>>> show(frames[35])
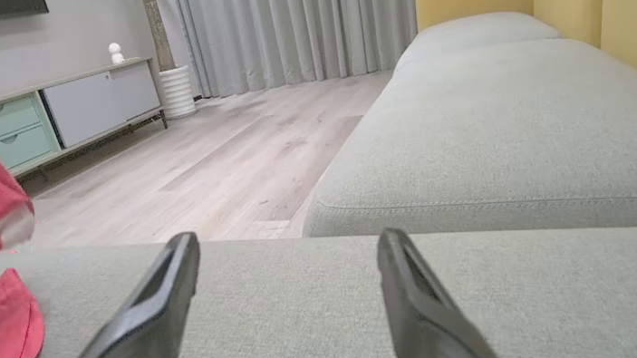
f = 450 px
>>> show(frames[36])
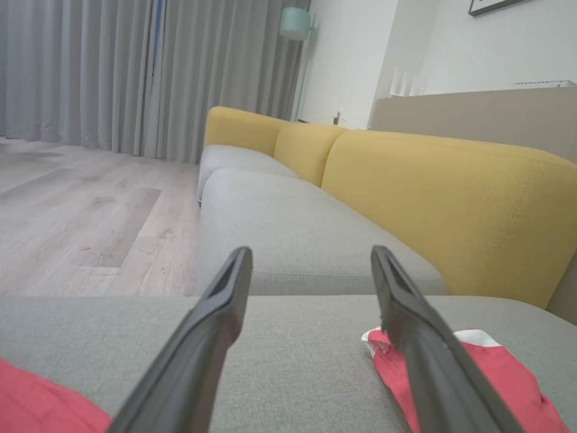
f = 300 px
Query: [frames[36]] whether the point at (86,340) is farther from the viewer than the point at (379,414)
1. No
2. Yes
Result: 2
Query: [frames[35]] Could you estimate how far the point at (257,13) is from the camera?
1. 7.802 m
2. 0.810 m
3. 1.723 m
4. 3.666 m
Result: 4
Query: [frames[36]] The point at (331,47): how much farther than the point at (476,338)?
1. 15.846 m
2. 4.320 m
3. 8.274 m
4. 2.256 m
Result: 4
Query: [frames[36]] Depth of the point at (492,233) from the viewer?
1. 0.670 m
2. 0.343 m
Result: 1
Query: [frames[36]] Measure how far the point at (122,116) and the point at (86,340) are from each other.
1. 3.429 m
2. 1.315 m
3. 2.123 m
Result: 1
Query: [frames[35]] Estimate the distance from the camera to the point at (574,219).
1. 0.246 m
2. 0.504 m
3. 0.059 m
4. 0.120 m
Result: 2
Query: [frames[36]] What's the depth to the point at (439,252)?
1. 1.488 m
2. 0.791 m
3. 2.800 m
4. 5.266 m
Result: 2
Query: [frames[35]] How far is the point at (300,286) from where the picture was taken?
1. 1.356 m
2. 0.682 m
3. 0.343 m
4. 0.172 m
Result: 3
